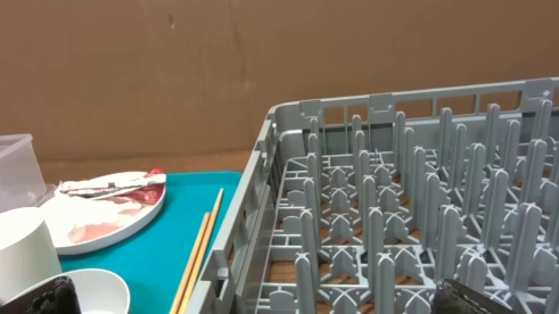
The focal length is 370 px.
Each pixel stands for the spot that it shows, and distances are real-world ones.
Point (245,66) and point (451,211) are 41.1 centimeters apart.
With point (451,211) set to zero depth, point (378,190) sits at 15.4 centimeters.
The direct distance between point (321,258) and point (107,8) works out to 51.4 centimeters.
The depth of point (321,258) is 36.3 centimeters.
From the lens, point (245,66) is about 59.4 centimeters away.
Point (534,207) has a depth from the camera of 26.2 centimeters.
